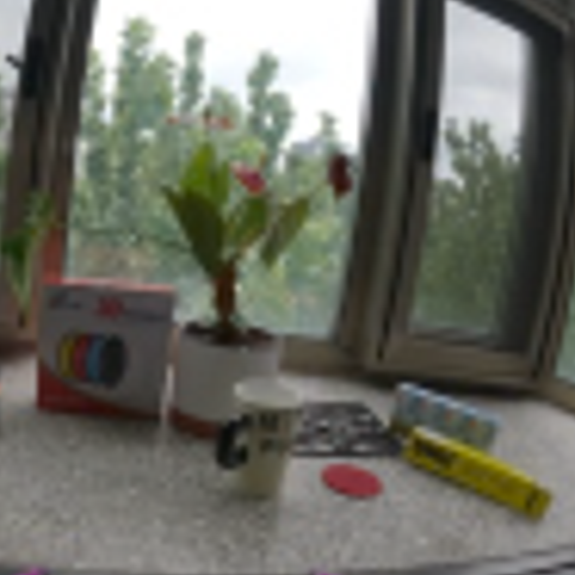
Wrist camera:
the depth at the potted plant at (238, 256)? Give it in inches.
33.2 inches
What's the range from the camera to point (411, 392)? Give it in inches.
37.5 inches
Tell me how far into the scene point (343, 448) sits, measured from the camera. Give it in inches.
33.5 inches
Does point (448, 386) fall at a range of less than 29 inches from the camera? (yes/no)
no
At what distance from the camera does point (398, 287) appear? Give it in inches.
47.4 inches
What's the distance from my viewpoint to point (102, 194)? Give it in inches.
42.9 inches
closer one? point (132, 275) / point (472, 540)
point (472, 540)
